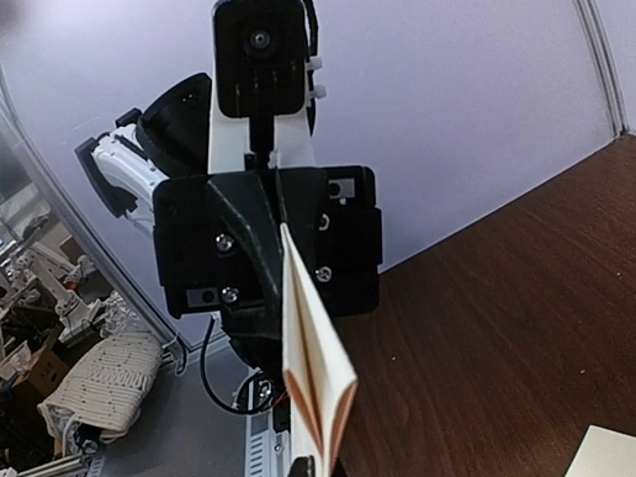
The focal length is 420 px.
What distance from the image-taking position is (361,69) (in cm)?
62.4

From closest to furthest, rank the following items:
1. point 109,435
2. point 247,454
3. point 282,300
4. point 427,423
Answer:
point 282,300
point 427,423
point 247,454
point 109,435

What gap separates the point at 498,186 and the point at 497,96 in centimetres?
16.8

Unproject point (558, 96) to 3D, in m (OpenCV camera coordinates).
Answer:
(0.456, -0.271, 0.672)

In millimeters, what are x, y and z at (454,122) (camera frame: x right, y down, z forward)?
(233, -199, 675)

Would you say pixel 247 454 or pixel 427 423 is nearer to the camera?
pixel 427 423

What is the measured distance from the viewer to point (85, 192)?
65.3 cm

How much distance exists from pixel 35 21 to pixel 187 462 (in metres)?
0.746

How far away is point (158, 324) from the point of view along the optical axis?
77.7 centimetres

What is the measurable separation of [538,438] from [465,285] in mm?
270

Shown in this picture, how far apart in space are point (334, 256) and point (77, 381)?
2.567 ft

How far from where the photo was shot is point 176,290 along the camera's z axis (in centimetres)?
18.2

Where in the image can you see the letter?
(313,354)

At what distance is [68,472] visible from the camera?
0.630 metres

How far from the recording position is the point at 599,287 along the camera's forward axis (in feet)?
1.422

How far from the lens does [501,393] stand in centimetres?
40.0

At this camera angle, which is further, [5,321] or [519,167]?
[5,321]

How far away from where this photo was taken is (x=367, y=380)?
1.713 feet
